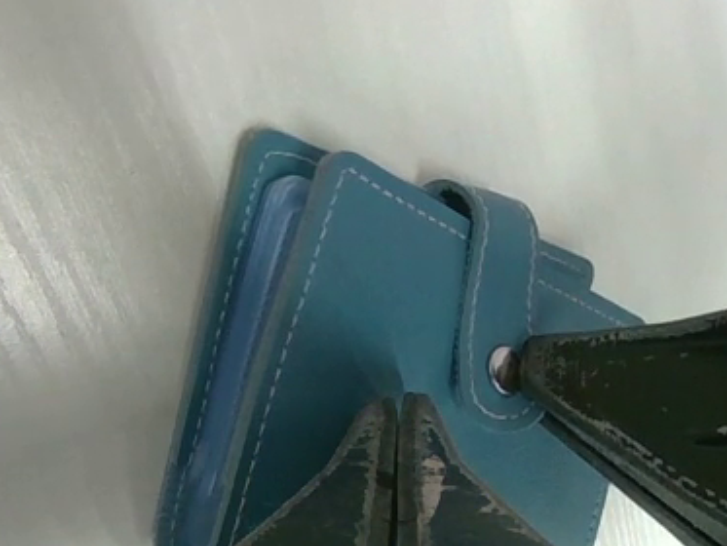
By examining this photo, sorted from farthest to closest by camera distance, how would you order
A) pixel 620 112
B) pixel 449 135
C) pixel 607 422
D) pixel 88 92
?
pixel 620 112 → pixel 449 135 → pixel 607 422 → pixel 88 92

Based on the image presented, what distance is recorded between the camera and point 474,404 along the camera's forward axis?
0.529ft

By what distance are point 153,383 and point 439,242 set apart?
0.057m

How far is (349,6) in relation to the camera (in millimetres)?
158

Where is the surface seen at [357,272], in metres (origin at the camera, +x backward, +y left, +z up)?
(-0.145, 0.001, 0.000)

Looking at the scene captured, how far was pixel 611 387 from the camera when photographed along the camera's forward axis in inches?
6.07

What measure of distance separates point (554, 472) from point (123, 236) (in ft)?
0.343

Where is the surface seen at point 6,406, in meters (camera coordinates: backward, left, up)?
(-0.123, 0.051, -0.019)

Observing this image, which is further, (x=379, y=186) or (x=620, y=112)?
(x=620, y=112)

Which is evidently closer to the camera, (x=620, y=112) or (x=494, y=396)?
(x=494, y=396)

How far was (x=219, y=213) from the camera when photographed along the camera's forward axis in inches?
5.64

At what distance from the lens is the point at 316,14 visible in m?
0.154

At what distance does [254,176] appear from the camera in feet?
0.474

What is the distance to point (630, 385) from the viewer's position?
0.153 m

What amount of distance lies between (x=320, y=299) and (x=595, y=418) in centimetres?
5.5

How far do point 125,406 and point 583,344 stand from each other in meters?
0.085

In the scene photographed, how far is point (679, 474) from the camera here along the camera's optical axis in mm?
140

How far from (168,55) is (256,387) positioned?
0.054 meters

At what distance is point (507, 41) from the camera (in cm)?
18.8

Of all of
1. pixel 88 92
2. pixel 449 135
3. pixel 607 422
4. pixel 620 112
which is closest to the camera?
pixel 88 92

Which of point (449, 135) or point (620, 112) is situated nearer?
point (449, 135)

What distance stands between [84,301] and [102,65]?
35 mm

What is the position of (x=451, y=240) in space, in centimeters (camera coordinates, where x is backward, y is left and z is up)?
(-15.8, -1.7, 0.6)
